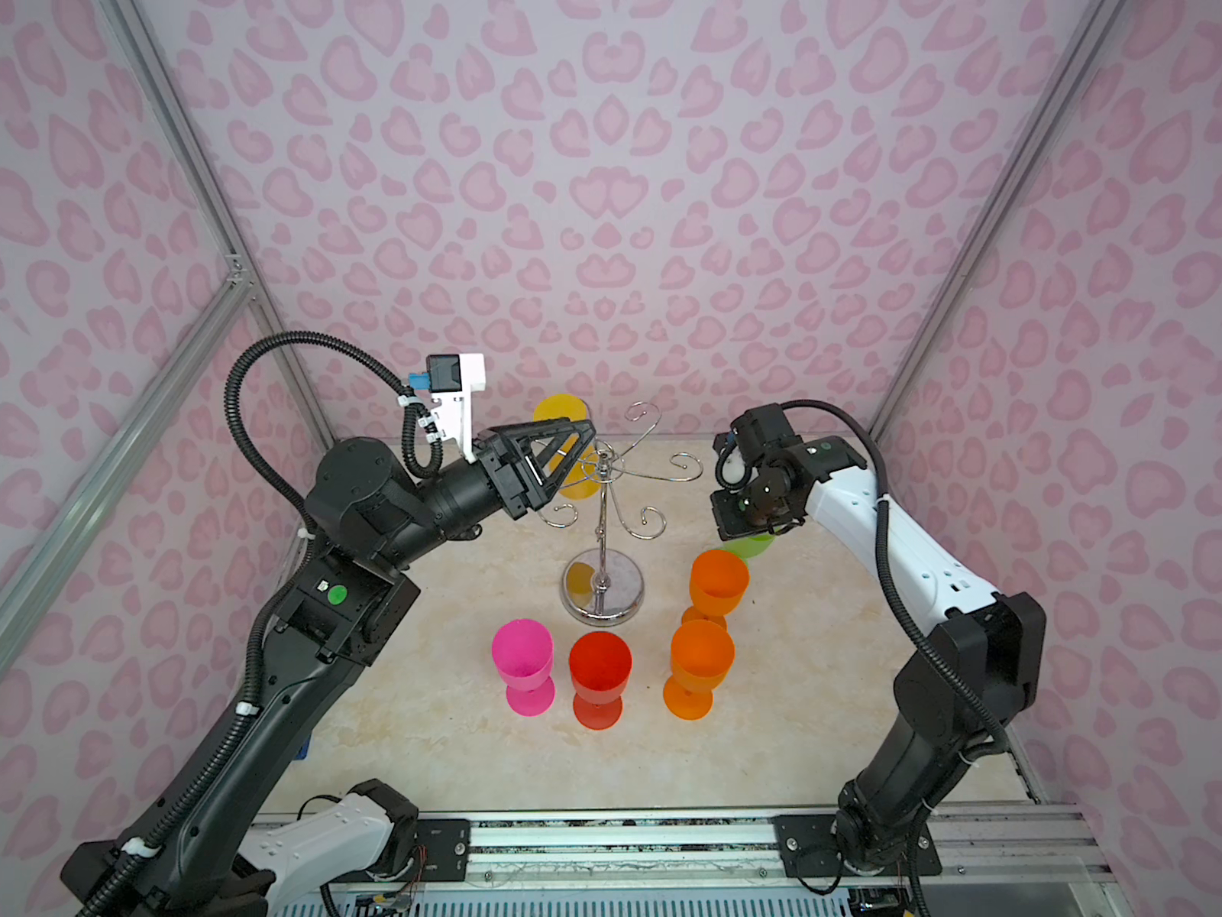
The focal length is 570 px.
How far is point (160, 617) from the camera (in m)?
0.784
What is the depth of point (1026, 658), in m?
0.472
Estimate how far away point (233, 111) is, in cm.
78.6
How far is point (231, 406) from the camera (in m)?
0.427
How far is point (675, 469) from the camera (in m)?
0.755
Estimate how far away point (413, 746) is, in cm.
83.9
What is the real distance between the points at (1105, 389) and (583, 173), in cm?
77.3
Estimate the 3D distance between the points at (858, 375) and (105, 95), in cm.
125.3
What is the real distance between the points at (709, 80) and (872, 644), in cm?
87.9
